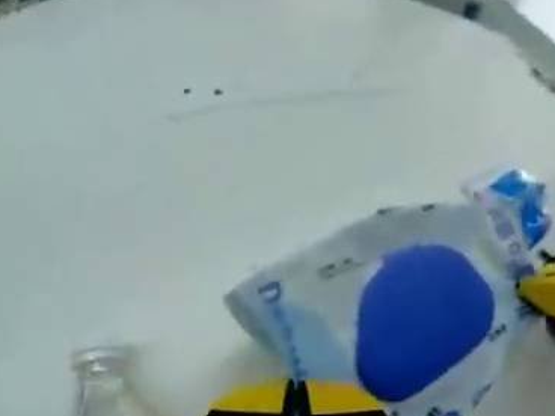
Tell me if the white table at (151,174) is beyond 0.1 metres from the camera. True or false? True.
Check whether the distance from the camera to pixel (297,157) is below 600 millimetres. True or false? True.
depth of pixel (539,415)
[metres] Roughly 0.178 metres.
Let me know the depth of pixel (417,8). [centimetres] Roughly 85.1 centimetres.
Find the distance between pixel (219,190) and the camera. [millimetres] Roughly 252 millimetres.
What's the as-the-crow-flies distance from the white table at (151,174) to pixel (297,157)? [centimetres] Roughly 12.9 centimetres.
